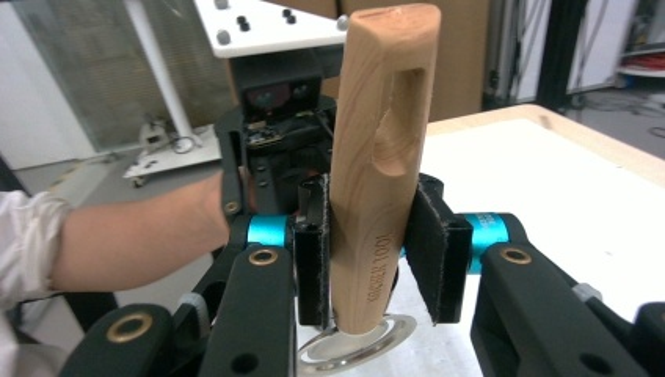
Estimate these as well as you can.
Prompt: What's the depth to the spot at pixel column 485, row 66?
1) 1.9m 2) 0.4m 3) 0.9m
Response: 1) 1.9m

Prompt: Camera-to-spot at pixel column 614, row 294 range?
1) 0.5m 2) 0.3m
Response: 2) 0.3m

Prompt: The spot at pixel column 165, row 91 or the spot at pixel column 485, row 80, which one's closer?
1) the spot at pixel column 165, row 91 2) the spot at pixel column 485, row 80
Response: 2) the spot at pixel column 485, row 80

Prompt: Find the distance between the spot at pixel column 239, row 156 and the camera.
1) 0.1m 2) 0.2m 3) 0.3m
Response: 2) 0.2m

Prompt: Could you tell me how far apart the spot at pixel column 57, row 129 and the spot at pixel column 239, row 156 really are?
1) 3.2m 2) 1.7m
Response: 1) 3.2m

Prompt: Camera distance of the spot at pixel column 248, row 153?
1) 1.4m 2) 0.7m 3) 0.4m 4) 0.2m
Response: 4) 0.2m

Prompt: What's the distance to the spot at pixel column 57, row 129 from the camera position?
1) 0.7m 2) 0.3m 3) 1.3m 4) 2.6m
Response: 4) 2.6m

